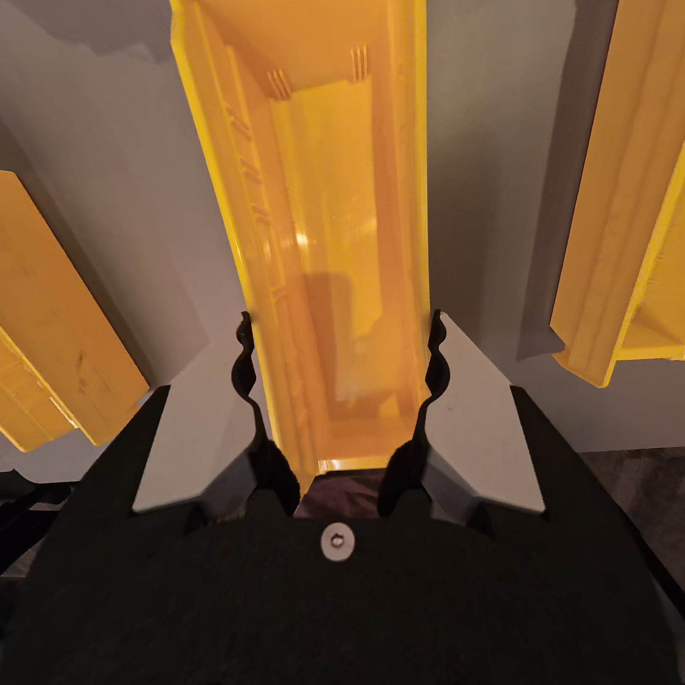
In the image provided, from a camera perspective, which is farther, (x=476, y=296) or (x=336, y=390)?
(x=476, y=296)

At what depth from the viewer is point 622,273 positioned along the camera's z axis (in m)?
0.194

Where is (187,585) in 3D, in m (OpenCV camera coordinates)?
(-0.024, 0.038, 0.045)

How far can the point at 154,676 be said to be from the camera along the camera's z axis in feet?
0.121

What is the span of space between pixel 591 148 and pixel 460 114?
0.105 meters

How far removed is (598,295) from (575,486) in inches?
8.86

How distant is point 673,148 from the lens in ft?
0.506

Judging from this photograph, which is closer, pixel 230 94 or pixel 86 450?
pixel 230 94

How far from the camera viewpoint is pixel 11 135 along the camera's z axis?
26.7cm

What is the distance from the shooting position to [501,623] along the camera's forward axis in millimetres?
41

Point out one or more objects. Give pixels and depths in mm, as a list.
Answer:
- long yellow bin [333, 207]: 212 mm

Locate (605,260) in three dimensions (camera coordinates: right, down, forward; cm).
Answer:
(19.2, -6.0, 21.0)

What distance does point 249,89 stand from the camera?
6.48 inches

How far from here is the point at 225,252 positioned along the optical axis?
0.985 feet

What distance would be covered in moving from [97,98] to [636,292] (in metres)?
0.441

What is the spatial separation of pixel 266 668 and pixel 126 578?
1.13 inches

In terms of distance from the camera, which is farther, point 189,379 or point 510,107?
point 510,107

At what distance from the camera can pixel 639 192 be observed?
177 mm
